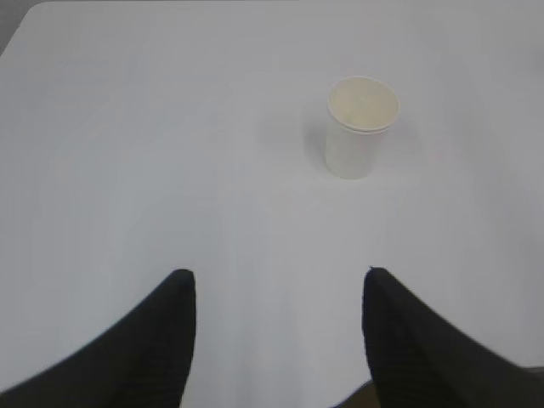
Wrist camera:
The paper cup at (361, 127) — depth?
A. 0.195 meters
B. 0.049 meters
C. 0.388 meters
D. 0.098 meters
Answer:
C
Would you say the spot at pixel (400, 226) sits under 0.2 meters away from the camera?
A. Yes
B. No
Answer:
B
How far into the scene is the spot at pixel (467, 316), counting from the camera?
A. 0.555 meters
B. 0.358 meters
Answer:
B
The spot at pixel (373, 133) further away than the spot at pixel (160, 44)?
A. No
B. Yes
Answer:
A
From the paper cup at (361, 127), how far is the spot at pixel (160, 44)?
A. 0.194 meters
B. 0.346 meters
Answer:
B
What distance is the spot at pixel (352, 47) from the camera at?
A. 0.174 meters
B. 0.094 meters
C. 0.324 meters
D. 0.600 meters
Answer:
D
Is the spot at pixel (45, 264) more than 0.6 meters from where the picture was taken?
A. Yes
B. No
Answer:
B
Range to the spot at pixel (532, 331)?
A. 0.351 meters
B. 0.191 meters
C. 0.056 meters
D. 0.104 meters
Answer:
A
